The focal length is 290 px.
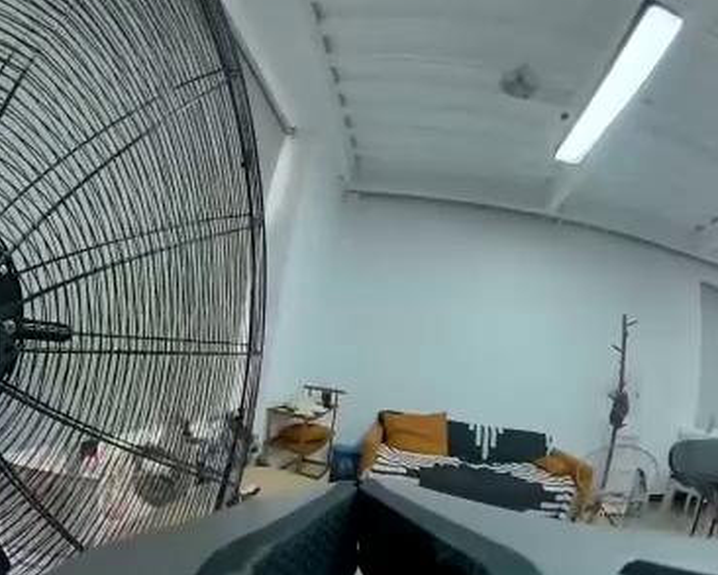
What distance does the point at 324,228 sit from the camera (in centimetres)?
244.4

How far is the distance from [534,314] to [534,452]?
1.23 meters

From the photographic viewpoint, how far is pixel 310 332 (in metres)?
2.32

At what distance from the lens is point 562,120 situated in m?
1.82

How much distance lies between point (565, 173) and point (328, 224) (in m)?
2.07

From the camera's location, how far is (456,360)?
8.165ft

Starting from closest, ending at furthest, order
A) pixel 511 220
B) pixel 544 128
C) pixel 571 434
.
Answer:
pixel 544 128 < pixel 571 434 < pixel 511 220

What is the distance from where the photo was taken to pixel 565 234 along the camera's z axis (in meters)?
2.69

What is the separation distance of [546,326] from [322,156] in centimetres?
240.7

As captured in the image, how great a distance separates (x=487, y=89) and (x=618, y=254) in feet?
7.22

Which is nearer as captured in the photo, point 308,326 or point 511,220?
point 308,326

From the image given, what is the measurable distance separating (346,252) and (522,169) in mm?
1784

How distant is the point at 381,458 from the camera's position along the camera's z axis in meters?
1.83

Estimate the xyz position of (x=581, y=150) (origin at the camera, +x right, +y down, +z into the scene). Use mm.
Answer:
(1379, -912, 1595)

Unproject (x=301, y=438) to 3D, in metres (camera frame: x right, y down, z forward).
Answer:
(-0.389, 1.000, 1.786)

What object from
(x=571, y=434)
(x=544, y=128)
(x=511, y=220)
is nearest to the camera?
(x=544, y=128)

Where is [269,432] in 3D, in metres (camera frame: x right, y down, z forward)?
(-0.550, 0.876, 1.621)

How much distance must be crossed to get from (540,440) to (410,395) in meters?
1.25

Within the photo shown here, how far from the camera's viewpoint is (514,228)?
2762 mm

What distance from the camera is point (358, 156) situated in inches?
110.05

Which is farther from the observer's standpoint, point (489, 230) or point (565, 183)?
point (489, 230)

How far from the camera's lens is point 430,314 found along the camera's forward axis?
2620mm

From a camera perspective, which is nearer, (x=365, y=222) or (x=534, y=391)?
(x=534, y=391)
